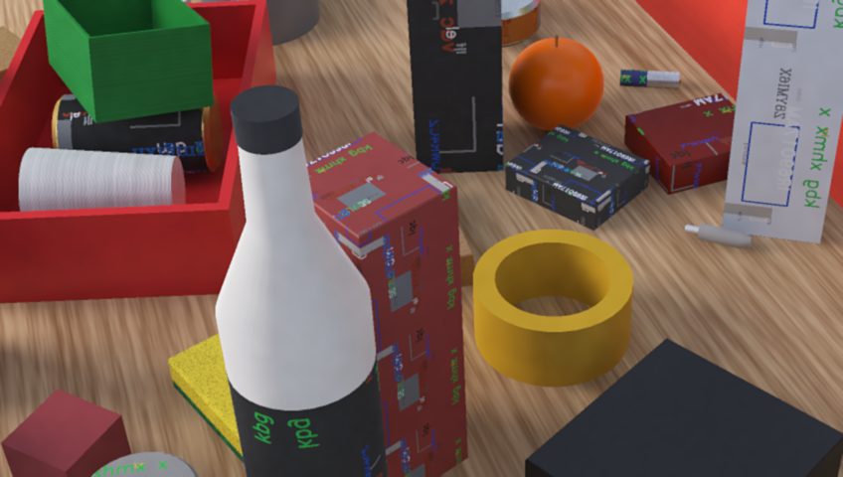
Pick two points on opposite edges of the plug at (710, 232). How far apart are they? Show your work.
Real size ≈ 4.8 cm
Opposite edges: (685, 227), (751, 242)
Apparent size = √((751 − 685)² + (242 − 227)²) = 68 px
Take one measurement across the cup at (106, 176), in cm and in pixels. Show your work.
Real size ≈ 11.7 cm
Opposite edges: (19, 180), (183, 173)
Apparent size = √((183 − 19)² + (180 − 173)²) = 164 px
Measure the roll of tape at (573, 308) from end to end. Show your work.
Real size ≈ 10.1 cm
Opposite edges: (474, 308), (631, 308)
Apparent size = 631 − 474 = 157 px
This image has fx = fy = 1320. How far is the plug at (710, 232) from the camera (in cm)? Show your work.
Distance = focal length × real size ÷ apparent size = 1320 × 4.8 ÷ 68 = 93.2 cm
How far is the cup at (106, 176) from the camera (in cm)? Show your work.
Distance = focal length × real size ÷ apparent size = 1320 × 11.7 ÷ 164 = 94.2 cm
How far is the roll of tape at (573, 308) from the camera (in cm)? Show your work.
Distance = focal length × real size ÷ apparent size = 1320 × 10.1 ÷ 157 = 84.9 cm
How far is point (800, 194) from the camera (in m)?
0.93
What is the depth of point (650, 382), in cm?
79.9
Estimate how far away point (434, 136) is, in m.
1.03
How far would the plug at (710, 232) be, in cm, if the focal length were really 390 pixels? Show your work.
Distance = focal length × real size ÷ apparent size = 390 × 4.8 ÷ 68 = 27.5 cm
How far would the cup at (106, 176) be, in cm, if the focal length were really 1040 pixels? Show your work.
Distance = focal length × real size ÷ apparent size = 1040 × 11.7 ÷ 164 = 74.2 cm
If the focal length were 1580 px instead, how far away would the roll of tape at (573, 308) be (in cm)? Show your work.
Distance = focal length × real size ÷ apparent size = 1580 × 10.1 ÷ 157 = 101.6 cm
